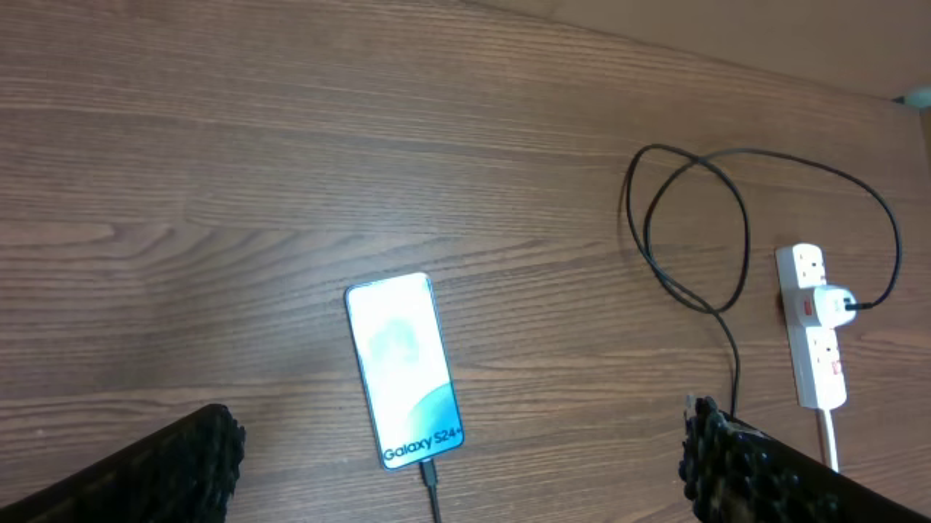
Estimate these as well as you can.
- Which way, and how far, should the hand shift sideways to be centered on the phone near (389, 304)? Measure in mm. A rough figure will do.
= 68 left
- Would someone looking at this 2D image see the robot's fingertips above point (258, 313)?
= no
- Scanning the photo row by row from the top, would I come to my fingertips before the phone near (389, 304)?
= no
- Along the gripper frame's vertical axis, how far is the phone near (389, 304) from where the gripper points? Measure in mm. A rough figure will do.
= 142 down
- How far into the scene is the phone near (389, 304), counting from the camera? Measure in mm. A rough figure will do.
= 412
